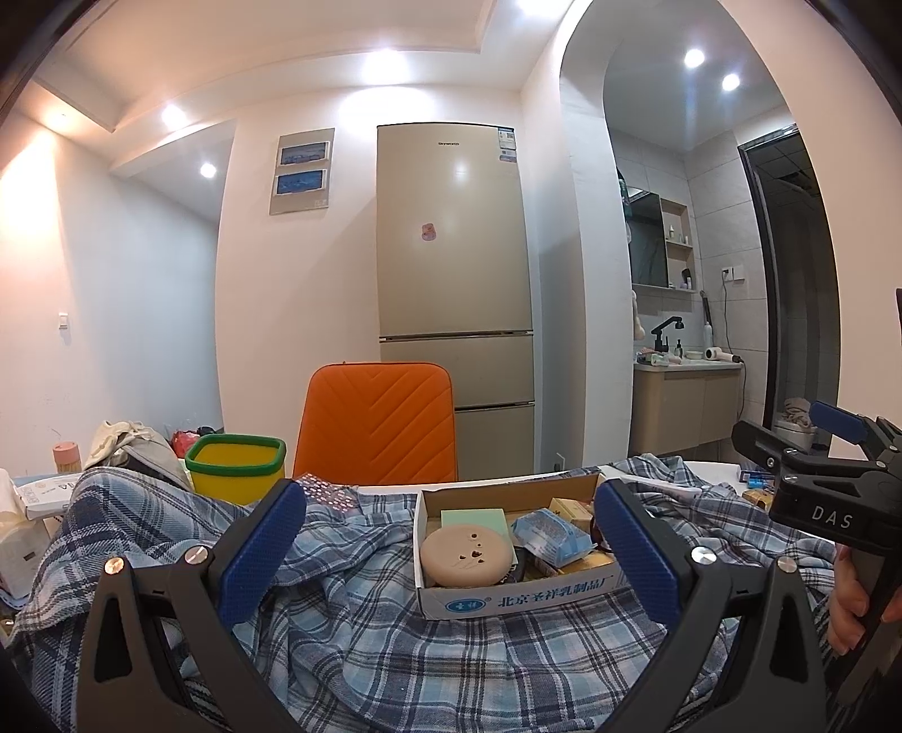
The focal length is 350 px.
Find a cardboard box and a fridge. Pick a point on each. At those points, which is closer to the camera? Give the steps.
Cardboard box: at (518, 499), depth ≈ 41.8 cm
Fridge: at (452, 263), depth ≈ 111.3 cm
Compare the depths: 41.8 < 111.3
Answer: cardboard box
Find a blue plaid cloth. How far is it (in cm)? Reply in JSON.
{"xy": [339, 640], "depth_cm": 18.9}
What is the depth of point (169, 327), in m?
2.341
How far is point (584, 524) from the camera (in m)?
0.308
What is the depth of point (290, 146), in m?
1.418
